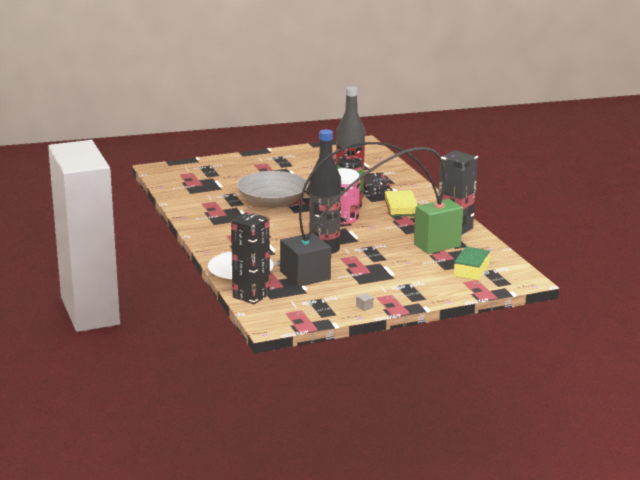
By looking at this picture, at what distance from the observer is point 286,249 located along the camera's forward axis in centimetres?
292.0

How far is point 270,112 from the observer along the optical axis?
21.013 ft

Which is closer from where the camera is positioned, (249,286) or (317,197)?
(249,286)

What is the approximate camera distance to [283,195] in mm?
3390

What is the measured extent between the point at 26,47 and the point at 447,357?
9.084ft

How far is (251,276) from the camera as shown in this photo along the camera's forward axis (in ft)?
9.190

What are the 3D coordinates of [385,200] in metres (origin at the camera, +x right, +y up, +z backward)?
(0.174, 0.105, -3.364)

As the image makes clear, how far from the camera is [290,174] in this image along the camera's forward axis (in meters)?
3.413

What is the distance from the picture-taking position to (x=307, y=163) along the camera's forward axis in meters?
3.617

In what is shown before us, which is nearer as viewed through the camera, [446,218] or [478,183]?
[446,218]

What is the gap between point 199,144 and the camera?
6.152 metres

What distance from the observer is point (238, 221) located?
2.772 m

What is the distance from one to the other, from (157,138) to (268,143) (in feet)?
1.801

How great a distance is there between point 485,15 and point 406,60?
0.467m

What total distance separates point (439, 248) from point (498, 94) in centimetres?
375.8

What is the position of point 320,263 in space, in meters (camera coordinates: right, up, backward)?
(0.001, -0.054, -2.911)
